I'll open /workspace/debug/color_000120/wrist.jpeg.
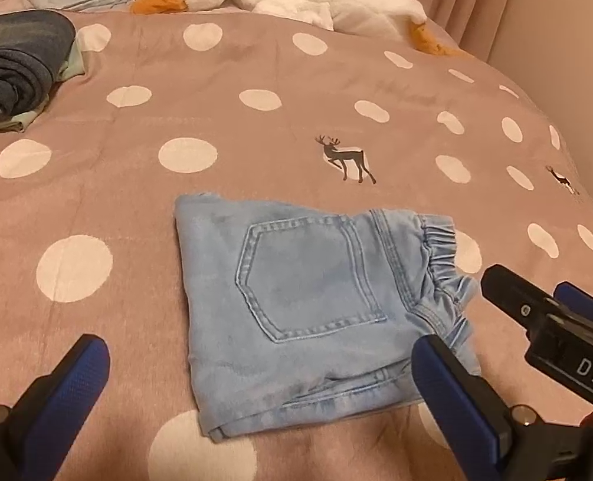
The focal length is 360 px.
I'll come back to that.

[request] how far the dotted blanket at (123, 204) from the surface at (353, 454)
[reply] It's about 28.4 cm.
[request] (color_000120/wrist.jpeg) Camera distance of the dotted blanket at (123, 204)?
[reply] Depth: 30.7 cm.
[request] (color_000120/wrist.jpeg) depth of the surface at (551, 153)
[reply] Its depth is about 72.1 cm.
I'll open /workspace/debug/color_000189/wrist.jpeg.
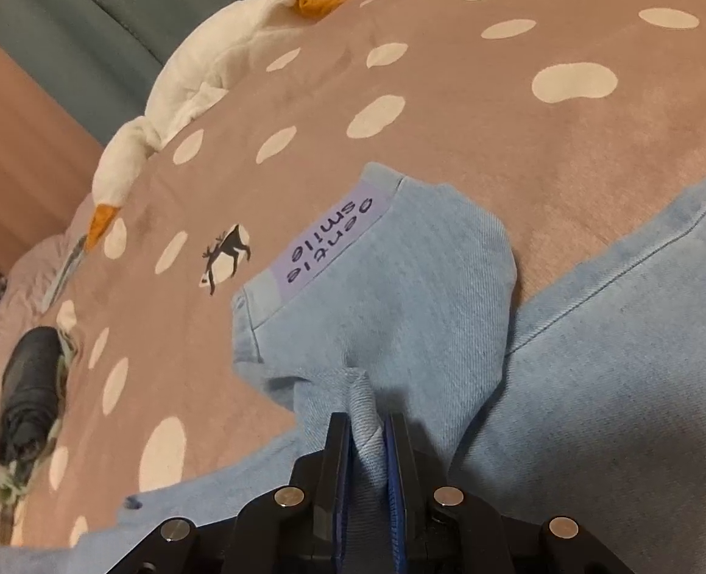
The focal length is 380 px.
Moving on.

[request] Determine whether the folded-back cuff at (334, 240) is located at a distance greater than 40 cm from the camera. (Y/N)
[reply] N
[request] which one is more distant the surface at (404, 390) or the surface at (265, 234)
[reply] Probably the surface at (265, 234).
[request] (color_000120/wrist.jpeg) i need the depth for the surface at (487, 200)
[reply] 48.5 cm, roughly.
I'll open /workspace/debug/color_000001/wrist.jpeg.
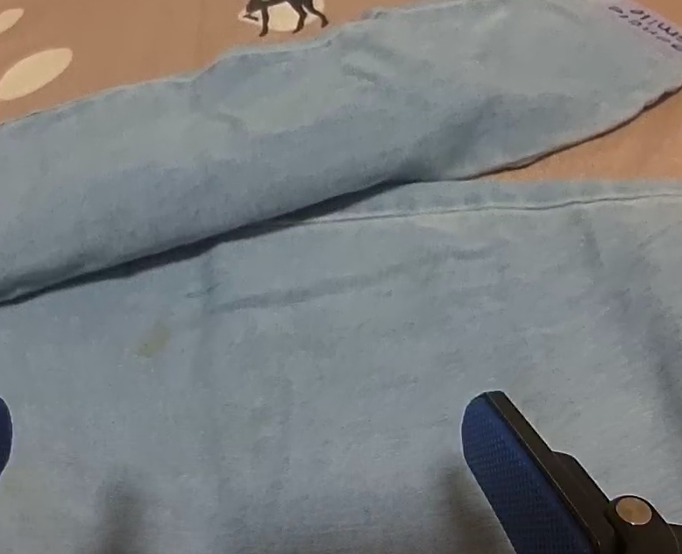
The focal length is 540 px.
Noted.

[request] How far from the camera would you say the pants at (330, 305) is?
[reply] Maybe 19.8 cm.
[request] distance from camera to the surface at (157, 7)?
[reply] About 38.7 cm from the camera.
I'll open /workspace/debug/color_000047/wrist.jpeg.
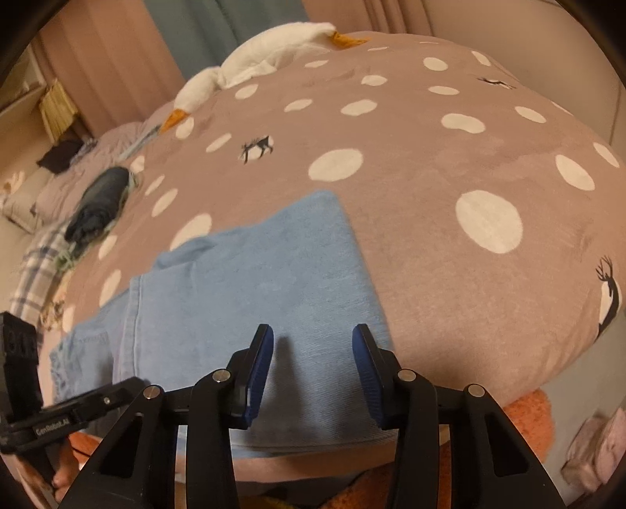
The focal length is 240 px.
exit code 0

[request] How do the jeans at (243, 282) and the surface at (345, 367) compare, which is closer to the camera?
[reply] The surface at (345, 367) is nearer the lens.
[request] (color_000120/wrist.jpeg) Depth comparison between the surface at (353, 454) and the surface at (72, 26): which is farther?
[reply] I'd go with the surface at (72, 26).
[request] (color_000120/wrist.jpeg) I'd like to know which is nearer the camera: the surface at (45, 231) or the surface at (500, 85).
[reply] The nearer one is the surface at (45, 231).
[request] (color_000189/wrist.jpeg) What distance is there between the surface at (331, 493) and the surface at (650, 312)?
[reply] roughly 11.9 cm
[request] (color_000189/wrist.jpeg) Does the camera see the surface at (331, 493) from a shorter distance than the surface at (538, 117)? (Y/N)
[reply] Y
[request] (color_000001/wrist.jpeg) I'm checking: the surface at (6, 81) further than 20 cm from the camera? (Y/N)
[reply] Y
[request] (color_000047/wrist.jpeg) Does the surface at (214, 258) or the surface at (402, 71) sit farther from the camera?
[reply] That would be the surface at (402, 71).
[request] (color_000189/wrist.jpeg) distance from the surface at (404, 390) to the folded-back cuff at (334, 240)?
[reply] I'd say 12.0 cm.
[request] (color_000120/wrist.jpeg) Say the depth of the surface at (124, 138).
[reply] Approximately 37.6 cm.
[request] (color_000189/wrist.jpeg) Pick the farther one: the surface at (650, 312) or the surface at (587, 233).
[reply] That's the surface at (587, 233).
